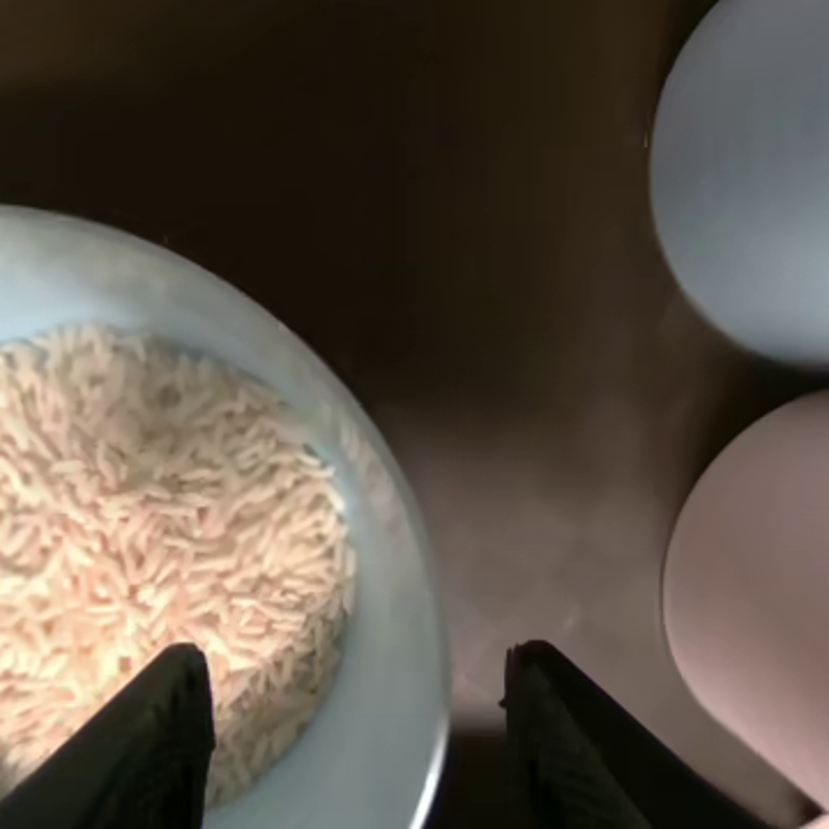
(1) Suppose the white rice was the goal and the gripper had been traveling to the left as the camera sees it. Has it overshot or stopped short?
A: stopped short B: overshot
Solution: A
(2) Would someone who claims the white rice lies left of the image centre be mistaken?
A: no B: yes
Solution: A
